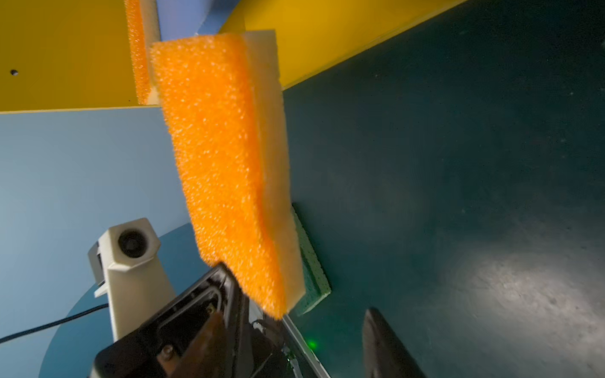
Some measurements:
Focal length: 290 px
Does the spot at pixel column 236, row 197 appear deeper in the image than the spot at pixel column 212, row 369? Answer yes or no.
yes
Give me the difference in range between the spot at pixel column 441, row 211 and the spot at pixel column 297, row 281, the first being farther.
~8.8 cm
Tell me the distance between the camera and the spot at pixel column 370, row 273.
~28.6 cm
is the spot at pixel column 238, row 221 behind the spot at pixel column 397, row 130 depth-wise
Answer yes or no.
no
